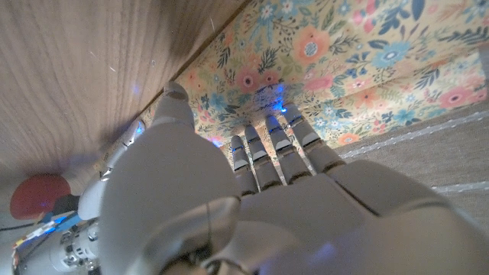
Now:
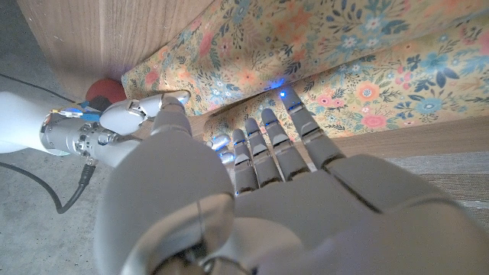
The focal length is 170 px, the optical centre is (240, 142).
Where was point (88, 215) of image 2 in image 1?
out of view
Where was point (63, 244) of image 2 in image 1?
out of view
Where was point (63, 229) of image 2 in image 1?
out of view
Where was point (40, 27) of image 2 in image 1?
out of view
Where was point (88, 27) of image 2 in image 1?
out of view
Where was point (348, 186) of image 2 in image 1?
on the gripper
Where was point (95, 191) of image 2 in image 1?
out of view
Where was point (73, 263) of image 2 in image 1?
out of view
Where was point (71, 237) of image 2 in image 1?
out of view
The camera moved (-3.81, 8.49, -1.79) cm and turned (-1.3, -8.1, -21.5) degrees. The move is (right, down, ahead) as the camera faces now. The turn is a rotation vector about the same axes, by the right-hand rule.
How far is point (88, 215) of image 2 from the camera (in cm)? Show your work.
Same point in image 1: out of view, so can't triangulate
Depth ≈ 72.5 cm
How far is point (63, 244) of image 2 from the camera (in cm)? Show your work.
Same point in image 1: out of view, so can't triangulate
Depth ≈ 67.1 cm
